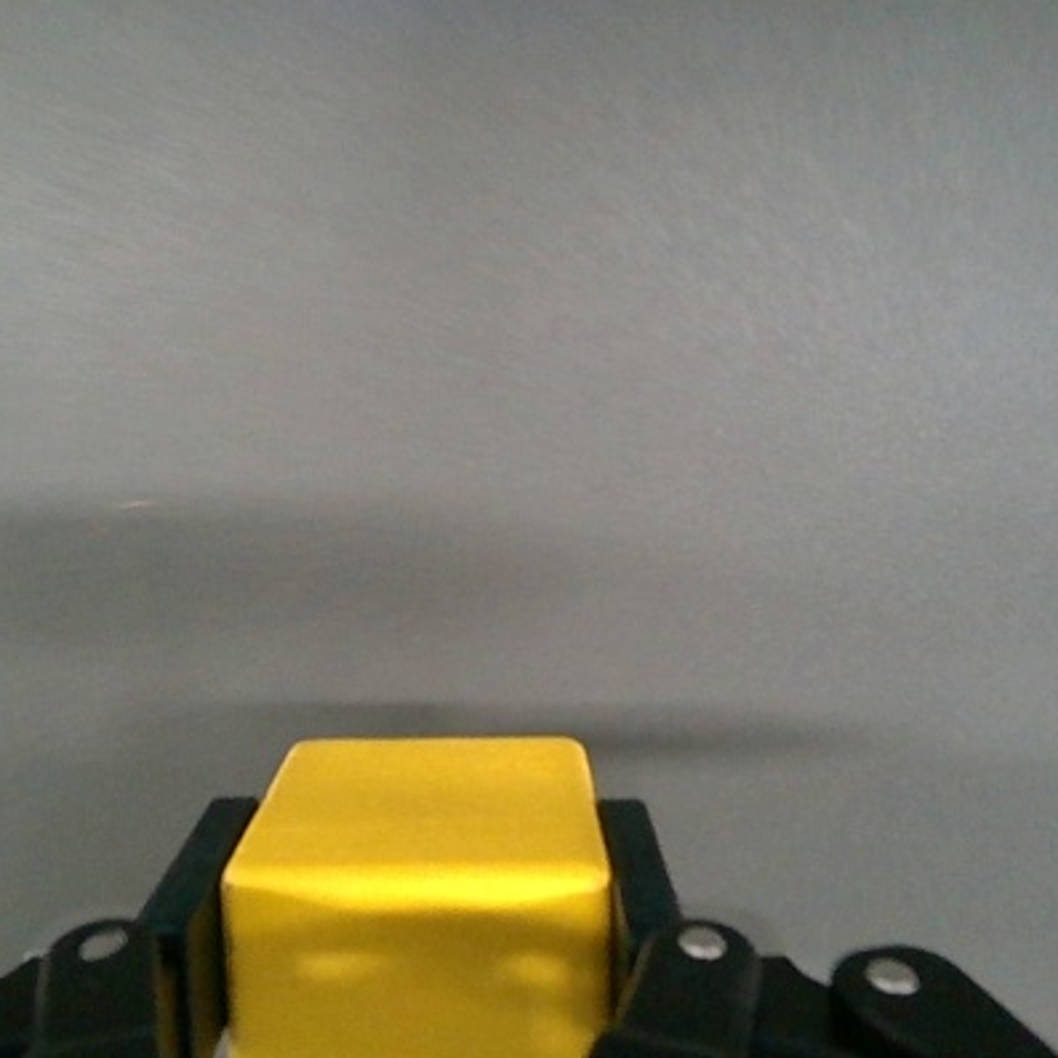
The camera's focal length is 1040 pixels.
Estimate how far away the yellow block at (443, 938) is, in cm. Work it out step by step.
Real size ≈ 4.7 cm
Edge pixels: (227, 938), (608, 938)
Size in pixels = 608 - 227 = 381 px
Distance = focal length * real size / size in pixels = 1040 * 4.7 / 381 = 12.8 cm
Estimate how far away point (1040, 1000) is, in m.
0.234
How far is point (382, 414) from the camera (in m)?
0.217
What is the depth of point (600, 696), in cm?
22.5
